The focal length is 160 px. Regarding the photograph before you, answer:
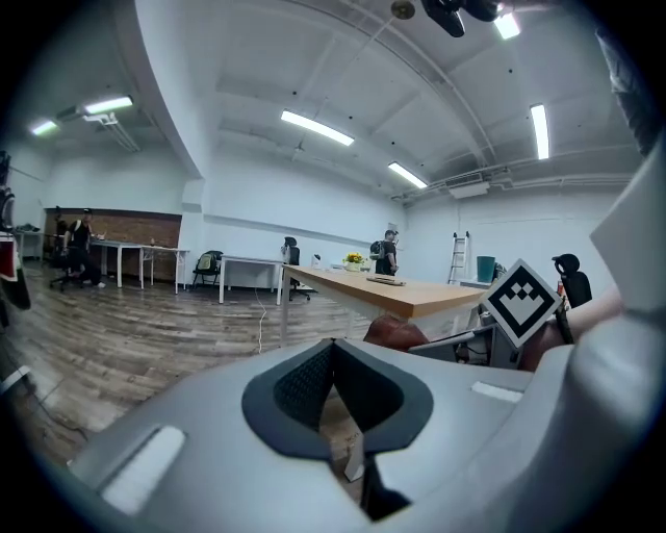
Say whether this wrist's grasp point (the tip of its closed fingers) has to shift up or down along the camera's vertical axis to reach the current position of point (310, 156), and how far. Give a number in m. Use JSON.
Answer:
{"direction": "up", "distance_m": 2.299}

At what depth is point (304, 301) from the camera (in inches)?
113.50

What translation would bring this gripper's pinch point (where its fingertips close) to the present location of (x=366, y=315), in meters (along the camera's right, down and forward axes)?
(0.079, 0.076, 0.262)

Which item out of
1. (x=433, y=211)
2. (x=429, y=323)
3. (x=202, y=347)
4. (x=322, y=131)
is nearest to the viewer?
(x=429, y=323)

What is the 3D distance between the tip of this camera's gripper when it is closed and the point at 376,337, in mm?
149

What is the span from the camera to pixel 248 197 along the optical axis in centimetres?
280.1

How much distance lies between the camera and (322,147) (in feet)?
9.577

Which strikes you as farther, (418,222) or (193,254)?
(418,222)

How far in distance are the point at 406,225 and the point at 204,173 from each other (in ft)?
18.051

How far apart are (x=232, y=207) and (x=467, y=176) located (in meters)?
5.114

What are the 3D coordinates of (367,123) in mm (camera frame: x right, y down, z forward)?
(662, -2551, 2252)

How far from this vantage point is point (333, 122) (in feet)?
7.535

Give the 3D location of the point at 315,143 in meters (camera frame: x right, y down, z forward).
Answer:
(-0.321, -2.508, 2.788)

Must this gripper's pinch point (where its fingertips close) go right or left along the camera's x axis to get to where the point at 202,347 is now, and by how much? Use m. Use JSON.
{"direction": "left", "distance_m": 1.045}

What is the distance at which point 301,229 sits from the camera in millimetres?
3379

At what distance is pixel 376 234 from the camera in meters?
4.317

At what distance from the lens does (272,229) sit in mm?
3146

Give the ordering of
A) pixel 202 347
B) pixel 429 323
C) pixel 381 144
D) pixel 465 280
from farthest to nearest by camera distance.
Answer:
pixel 381 144, pixel 465 280, pixel 202 347, pixel 429 323

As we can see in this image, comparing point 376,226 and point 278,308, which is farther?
point 376,226

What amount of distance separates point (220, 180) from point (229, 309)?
2.475m

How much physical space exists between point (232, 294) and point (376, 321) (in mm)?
3068

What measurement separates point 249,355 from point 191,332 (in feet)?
2.159

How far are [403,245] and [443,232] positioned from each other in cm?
137.1

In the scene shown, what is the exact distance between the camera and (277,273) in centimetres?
325.2

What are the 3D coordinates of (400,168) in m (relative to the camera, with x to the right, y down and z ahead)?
(1.337, -1.863, 2.641)

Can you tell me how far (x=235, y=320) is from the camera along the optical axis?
161.6 centimetres
